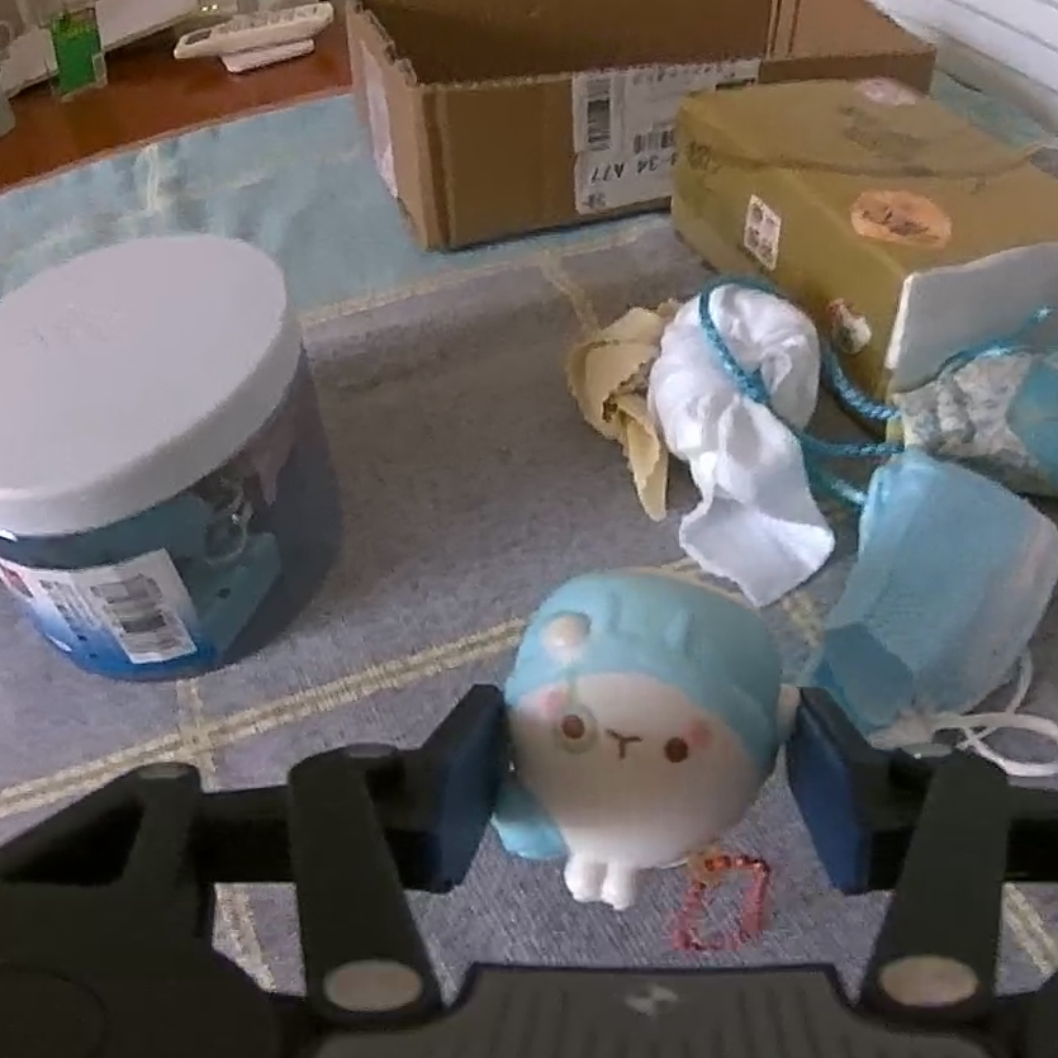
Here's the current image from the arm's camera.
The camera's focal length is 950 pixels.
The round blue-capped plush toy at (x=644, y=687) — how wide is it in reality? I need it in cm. Approximately 3.9 cm.
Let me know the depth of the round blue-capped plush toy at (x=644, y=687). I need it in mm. About 127 mm from the camera.
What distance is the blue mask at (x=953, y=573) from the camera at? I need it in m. The depth is 0.198 m.
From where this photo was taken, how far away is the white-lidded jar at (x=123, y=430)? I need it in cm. Its depth is about 17.3 cm.
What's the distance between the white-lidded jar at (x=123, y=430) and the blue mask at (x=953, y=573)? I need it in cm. Around 17.9 cm.
